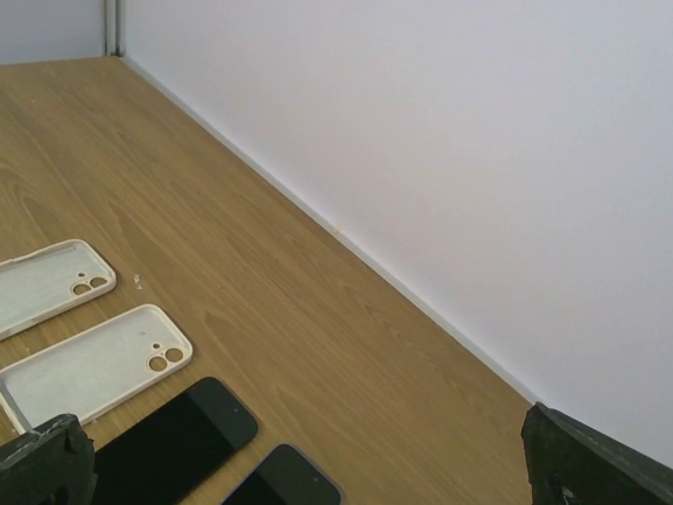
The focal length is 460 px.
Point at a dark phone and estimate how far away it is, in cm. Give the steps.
Position in the image: (149, 467)
Edges: (131, 429), (186, 493)
Apparent span = √((186 − 131)² + (493 − 429)²) = 84 px
Real span ≈ 6.8 cm
Distance from the camera = focal length × real span ÷ apparent span = 460 × 6.8 ÷ 84 = 37.2 cm
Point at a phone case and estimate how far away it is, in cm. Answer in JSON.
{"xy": [83, 376], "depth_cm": 38.6}
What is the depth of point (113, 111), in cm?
67.0
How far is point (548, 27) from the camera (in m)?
0.40
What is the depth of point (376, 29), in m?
0.50
